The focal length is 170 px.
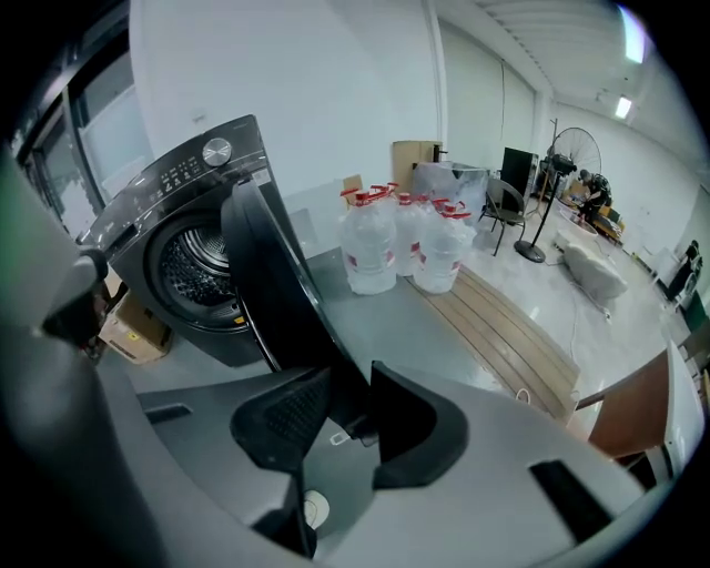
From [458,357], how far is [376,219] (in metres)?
0.729

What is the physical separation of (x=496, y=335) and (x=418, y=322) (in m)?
0.473

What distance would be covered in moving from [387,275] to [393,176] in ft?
3.505

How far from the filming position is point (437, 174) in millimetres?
1172

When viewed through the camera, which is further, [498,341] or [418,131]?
[418,131]

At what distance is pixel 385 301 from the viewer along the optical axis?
3.002 feet

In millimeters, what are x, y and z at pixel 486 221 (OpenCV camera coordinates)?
(1924, -908, 2036)

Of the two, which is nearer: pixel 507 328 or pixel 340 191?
pixel 507 328

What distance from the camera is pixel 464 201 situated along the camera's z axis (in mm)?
1198

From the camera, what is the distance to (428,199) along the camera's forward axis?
116.2 centimetres

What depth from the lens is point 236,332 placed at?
1.898 feet

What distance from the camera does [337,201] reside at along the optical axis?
1.137 meters

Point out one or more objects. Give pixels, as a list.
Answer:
- wooden slatted platform [521, 334]
- dark front-loading washing machine [183, 251]

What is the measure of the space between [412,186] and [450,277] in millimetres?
1098

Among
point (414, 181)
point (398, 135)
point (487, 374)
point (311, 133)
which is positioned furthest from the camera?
point (414, 181)

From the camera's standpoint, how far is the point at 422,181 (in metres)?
1.354

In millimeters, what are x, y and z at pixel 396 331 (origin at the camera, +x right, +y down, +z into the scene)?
(193, 238, 783)

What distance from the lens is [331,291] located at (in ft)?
3.319
